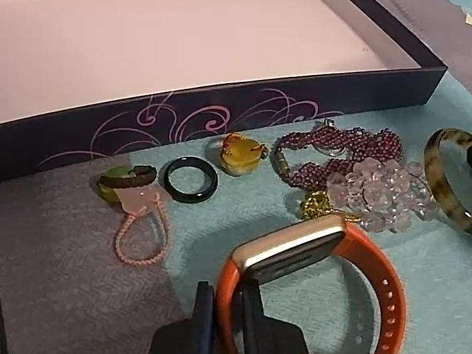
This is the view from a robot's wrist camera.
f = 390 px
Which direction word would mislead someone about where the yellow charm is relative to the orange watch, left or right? Right
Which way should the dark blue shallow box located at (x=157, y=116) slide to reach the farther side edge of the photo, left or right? Right
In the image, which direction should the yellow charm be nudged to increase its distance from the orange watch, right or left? Left
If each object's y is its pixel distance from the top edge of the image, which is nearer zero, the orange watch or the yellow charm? The yellow charm
